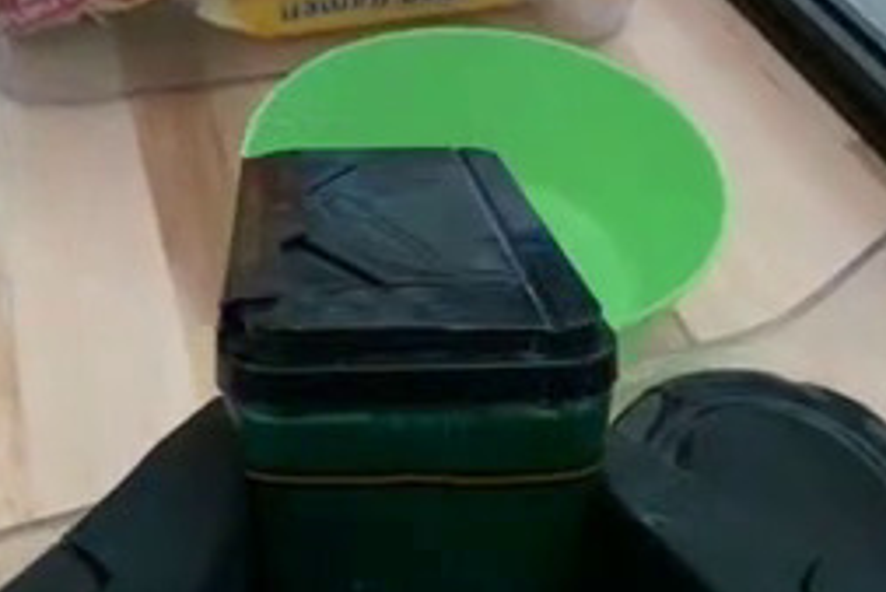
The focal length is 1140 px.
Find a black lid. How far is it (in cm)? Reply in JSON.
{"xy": [407, 296], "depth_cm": 8.9}
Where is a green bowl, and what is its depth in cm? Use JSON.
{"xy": [499, 92], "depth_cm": 32.7}
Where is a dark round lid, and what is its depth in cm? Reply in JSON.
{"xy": [758, 432], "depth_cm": 14.6}
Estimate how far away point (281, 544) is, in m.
0.087
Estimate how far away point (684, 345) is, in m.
0.301
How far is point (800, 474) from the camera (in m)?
0.141
